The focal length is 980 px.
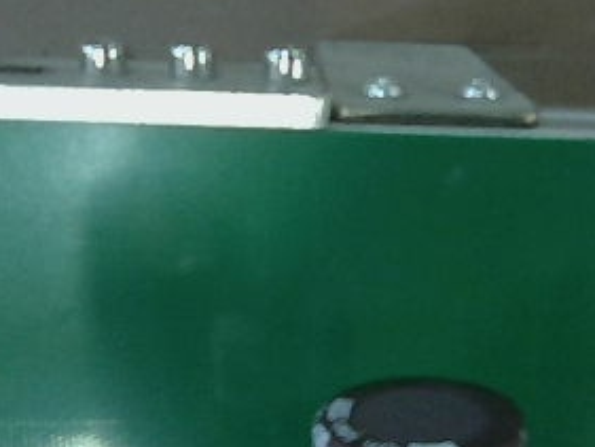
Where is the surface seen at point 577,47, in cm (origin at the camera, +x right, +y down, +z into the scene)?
(6.3, -3.9, 21.7)

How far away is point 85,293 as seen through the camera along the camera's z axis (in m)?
0.16

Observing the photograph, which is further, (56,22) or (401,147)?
(56,22)

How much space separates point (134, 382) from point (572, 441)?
77 millimetres

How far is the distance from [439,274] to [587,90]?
0.08m

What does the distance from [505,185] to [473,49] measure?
0.228 ft

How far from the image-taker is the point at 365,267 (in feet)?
0.53

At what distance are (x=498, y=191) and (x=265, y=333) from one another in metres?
0.04

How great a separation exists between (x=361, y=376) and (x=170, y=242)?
0.130 ft

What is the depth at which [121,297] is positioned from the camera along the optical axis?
16.1 cm

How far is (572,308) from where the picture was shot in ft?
0.54

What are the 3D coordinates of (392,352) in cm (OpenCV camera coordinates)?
(1.6, 2.2, 16.5)

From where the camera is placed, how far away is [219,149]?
0.15 meters

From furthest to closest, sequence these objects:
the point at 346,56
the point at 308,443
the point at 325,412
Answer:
the point at 346,56 → the point at 308,443 → the point at 325,412

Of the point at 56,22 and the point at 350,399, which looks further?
the point at 56,22

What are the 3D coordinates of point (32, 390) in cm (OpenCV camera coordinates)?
(-4.4, 2.8, 16.6)

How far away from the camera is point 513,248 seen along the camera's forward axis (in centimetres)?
16.0

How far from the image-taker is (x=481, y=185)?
15.6cm

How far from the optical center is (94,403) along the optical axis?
167 millimetres

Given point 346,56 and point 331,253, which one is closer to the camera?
point 331,253

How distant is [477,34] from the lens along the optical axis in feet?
0.71

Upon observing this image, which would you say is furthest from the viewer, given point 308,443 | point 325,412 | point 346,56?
point 346,56

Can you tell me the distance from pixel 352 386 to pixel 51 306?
2.03 inches
